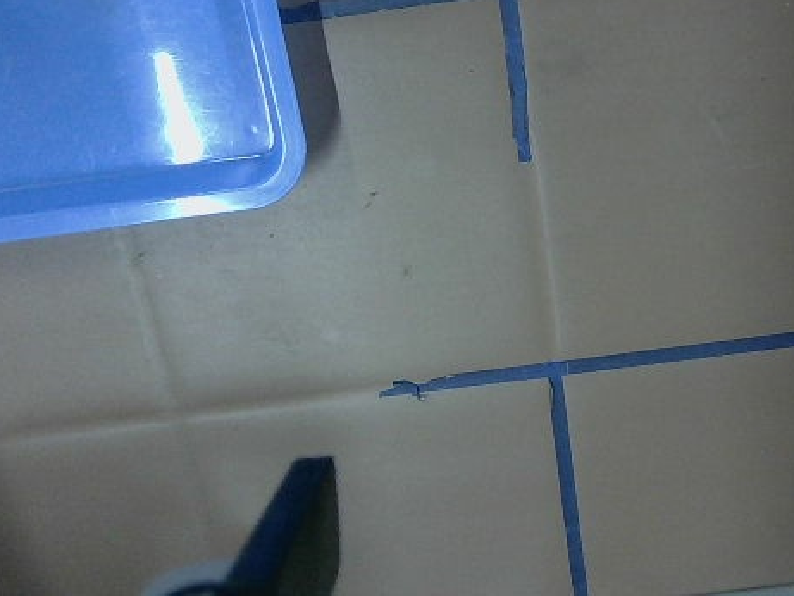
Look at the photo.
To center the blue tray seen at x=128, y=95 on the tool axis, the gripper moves 0.236 m left and 0.074 m up.
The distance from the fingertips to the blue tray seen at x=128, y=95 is 0.395 m.
